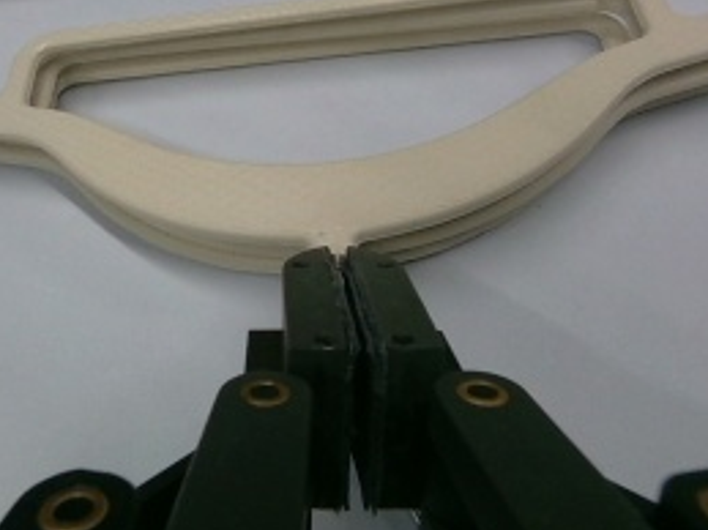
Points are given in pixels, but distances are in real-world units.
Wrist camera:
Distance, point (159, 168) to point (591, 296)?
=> 9 centimetres
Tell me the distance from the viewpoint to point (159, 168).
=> 11 centimetres
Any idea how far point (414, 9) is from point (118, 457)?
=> 13 centimetres
